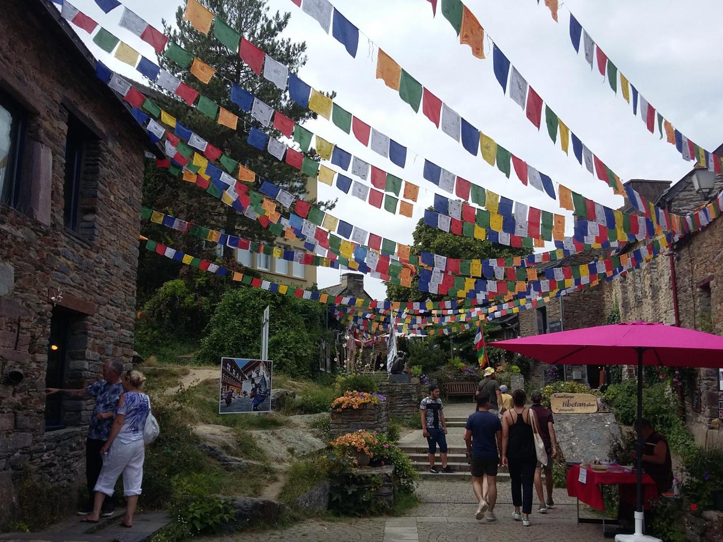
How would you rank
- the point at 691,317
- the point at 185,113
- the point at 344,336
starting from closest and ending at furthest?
the point at 691,317 → the point at 185,113 → the point at 344,336

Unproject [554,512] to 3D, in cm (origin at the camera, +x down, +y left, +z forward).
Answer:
(330, -264, 872)

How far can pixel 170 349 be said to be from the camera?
19547 millimetres

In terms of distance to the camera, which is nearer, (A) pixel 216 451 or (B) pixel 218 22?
(B) pixel 218 22

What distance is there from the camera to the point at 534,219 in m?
8.96

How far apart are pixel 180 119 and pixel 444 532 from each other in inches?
575

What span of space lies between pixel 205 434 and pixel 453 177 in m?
5.91

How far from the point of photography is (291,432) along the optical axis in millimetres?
11898

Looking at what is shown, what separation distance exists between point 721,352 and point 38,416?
732cm

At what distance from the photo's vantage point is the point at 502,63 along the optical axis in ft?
18.4

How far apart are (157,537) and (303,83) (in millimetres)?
4664

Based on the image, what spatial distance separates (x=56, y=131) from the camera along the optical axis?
7445 millimetres

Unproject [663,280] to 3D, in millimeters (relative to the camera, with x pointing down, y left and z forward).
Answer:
(235, -7695, 16234)

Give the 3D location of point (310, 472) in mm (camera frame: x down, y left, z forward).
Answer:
(2802, 705, 8844)

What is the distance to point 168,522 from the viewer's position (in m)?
6.66

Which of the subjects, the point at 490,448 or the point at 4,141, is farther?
the point at 490,448

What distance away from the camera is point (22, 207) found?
684 cm

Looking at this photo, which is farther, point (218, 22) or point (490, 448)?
point (490, 448)

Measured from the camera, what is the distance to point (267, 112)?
23.2ft

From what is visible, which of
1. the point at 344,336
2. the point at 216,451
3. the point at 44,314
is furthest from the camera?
the point at 344,336

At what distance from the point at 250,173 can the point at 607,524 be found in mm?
6646

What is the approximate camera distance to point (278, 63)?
6.07 m

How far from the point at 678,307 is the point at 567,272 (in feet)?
12.2
